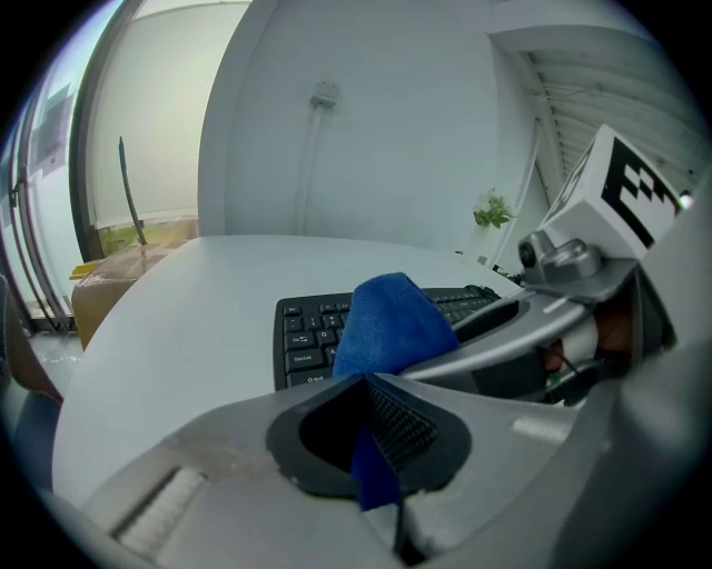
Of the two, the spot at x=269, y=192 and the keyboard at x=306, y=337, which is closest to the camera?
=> The keyboard at x=306, y=337 is closer to the camera.
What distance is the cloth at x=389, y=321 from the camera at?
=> Around 8.9 cm.
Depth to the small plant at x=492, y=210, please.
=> Roughly 48.3 cm.
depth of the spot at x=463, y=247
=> It's roughly 111.2 cm from the lens.
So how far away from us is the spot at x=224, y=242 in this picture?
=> Roughly 35.3 cm.
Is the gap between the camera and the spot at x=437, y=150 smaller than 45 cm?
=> nope
